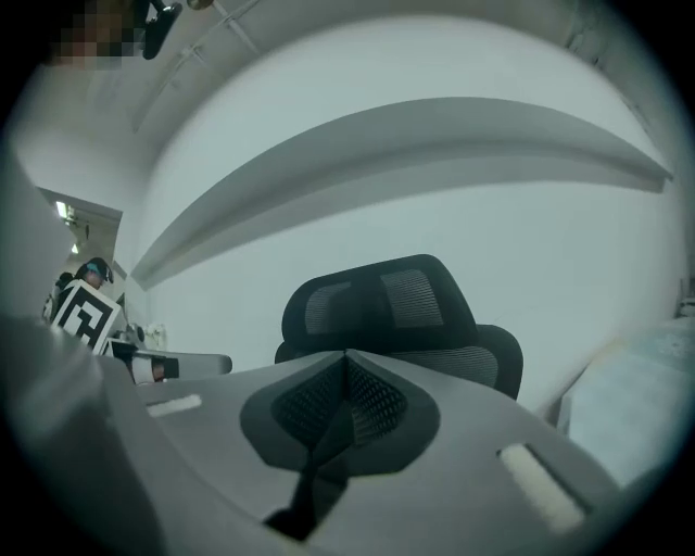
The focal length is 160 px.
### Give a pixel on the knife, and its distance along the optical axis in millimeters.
Knife not visible.

